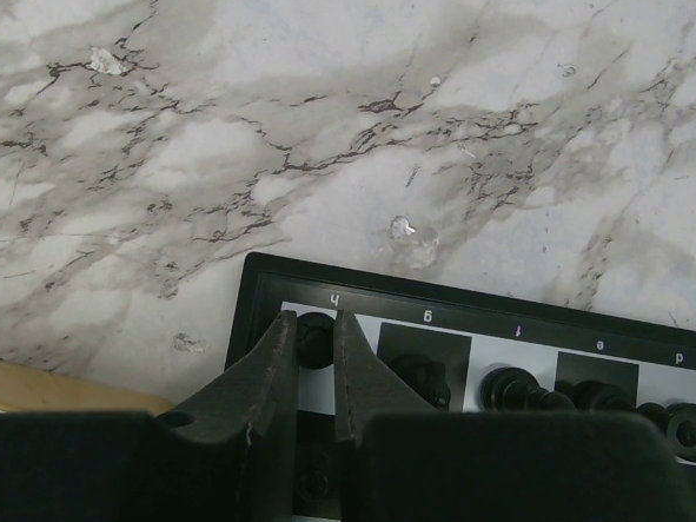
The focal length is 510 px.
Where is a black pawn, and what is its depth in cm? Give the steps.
Pixel: (315, 323)
Edges: (313, 369), (315, 312)
Apparent size = sqrt((315 - 313)^2 + (369 - 312)^2) = 57 px
Physical size ≈ 1.8 cm
Depth = focal length * physical size / apparent size = 510 * 1.8 / 57 = 16.1 cm
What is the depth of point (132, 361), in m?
0.170
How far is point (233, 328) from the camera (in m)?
0.161
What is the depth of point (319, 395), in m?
0.161
